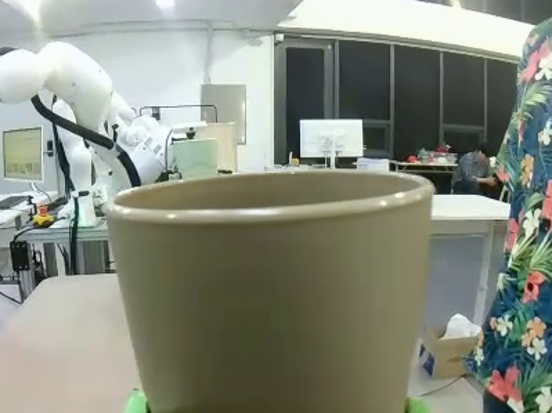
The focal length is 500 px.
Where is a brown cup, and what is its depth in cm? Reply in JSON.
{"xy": [274, 352], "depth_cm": 8.6}
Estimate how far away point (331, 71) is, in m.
6.067
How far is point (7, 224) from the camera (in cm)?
233.6
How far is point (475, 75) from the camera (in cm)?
599.1
